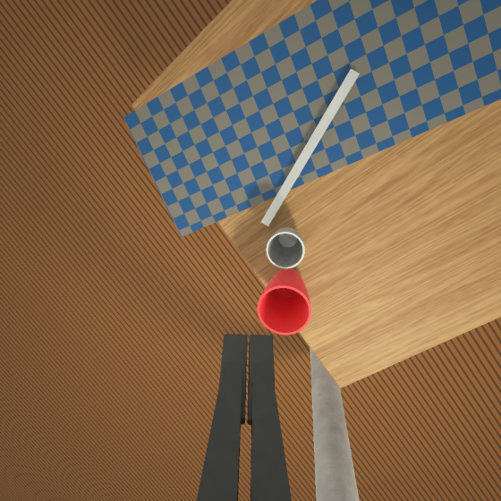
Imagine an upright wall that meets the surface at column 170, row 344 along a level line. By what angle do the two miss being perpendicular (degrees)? approximately 0 degrees
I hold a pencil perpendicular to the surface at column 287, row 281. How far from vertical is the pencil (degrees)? approximately 86 degrees
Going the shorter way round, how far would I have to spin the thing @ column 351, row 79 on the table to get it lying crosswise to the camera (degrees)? approximately 60 degrees
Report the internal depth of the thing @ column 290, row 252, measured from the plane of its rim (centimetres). approximately 7.4 centimetres
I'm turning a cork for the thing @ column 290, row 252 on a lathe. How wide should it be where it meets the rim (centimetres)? approximately 4.8 centimetres
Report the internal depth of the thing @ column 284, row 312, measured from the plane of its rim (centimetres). approximately 9.6 centimetres
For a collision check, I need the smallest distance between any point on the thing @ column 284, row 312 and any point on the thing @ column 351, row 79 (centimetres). approximately 7.6 centimetres
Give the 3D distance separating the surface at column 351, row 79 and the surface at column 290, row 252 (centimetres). approximately 25.2 centimetres
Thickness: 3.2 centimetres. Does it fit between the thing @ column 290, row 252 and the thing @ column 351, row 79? no
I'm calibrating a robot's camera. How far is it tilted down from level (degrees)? approximately 72 degrees
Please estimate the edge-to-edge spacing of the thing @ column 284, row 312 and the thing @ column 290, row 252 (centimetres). approximately 1.6 centimetres
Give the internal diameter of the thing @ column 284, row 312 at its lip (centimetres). approximately 6.7 centimetres
